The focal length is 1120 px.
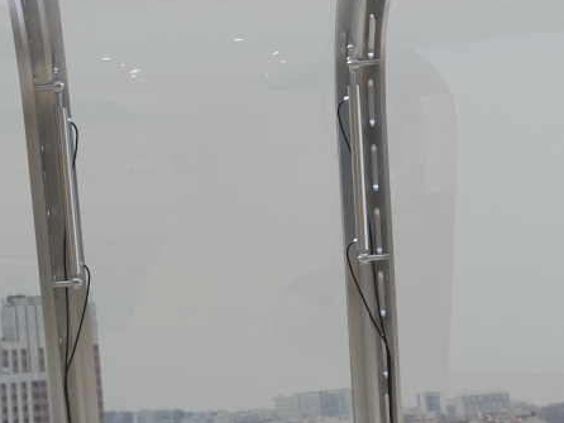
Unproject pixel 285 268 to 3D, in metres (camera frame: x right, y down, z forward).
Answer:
(0.01, 0.27, 5.40)

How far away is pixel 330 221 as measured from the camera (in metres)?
5.42

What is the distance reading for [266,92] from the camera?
17.5 feet

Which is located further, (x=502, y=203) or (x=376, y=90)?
(x=502, y=203)

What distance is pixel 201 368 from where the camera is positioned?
5.36 metres

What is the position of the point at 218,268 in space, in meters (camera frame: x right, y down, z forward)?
(-0.31, 0.27, 5.35)

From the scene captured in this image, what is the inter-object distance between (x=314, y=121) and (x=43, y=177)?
131cm

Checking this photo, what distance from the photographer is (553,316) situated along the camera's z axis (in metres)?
5.60

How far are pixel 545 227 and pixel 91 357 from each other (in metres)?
2.28

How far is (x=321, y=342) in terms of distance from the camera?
5.44 metres

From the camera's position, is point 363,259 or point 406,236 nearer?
point 363,259

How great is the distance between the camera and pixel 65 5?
496 cm

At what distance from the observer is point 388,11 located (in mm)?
4935

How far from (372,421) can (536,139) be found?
1559 mm

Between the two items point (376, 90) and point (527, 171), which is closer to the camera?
point (376, 90)

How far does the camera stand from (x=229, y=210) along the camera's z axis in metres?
5.35

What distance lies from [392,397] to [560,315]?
98 centimetres

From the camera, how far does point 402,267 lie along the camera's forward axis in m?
5.48

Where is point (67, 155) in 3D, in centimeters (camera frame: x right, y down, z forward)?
(-95, -25, 492)

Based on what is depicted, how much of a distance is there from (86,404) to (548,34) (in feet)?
9.12

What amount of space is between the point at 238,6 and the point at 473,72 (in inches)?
46.3
